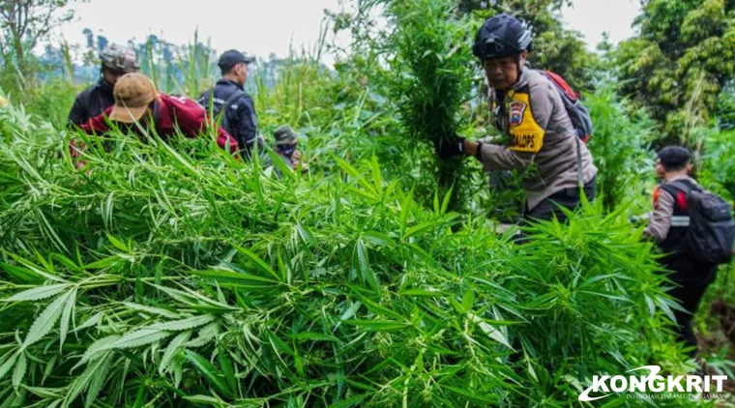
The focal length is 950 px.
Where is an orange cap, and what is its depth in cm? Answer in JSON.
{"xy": [132, 97], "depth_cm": 428.5}
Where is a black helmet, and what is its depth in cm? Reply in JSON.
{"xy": [502, 38], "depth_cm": 439.1}
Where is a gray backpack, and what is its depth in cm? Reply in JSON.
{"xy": [573, 106], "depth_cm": 478.5}
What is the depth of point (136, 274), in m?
2.943
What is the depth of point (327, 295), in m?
2.890
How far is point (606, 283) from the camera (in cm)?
318.3
